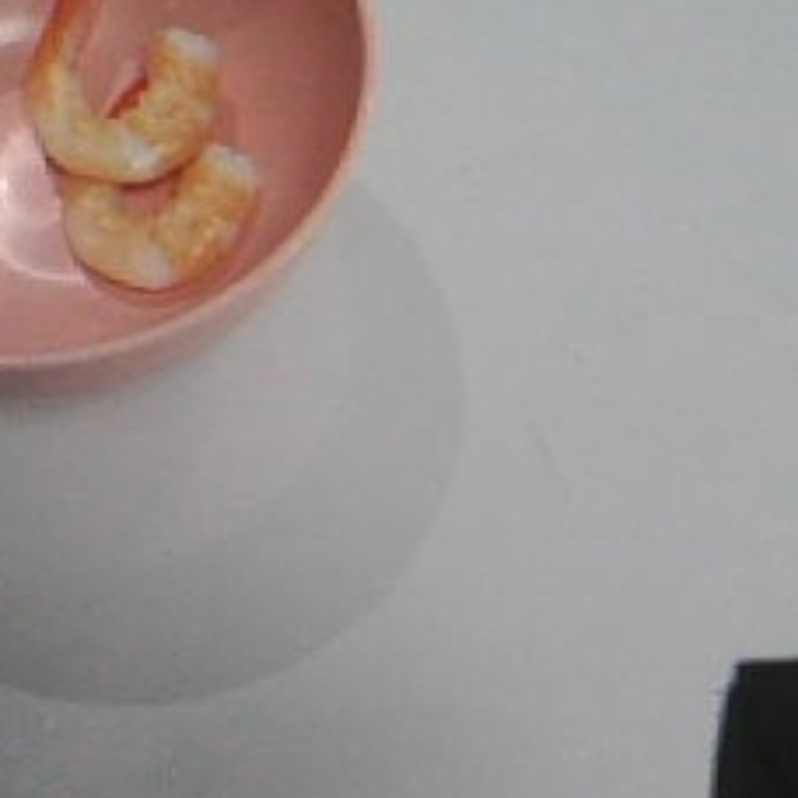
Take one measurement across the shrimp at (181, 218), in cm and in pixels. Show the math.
Real size ≈ 3.9 cm
Endpoints: (71, 242), (249, 204)
Apparent size = √((249 − 71)² + (242 − 204)²) = 182 px
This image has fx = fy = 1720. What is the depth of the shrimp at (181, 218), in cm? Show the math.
Distance from the camera = focal length × real size / apparent size = 1720 × 3.9 / 182 = 36.9 cm
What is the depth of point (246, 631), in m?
0.345
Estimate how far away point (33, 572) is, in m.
0.349
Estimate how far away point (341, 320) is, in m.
0.374
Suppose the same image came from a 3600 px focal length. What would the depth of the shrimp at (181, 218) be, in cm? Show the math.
Distance from the camera = focal length × real size / apparent size = 3600 × 3.9 / 182 = 77.1 cm
